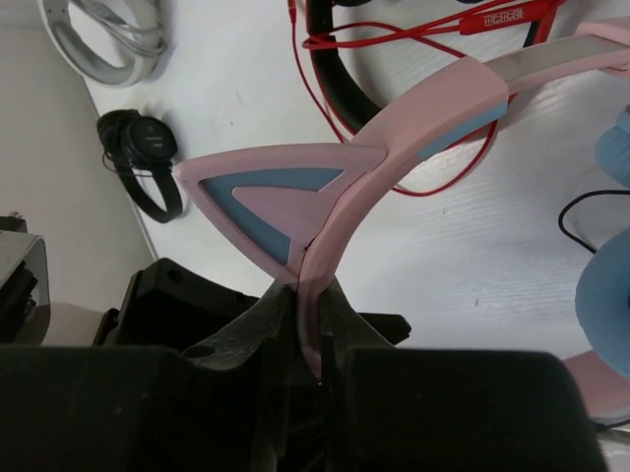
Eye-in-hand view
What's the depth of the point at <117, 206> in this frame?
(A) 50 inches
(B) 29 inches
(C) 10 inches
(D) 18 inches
B
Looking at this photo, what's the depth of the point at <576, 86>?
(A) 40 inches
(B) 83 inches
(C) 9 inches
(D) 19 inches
C
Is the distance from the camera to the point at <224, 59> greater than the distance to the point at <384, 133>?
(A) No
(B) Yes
B
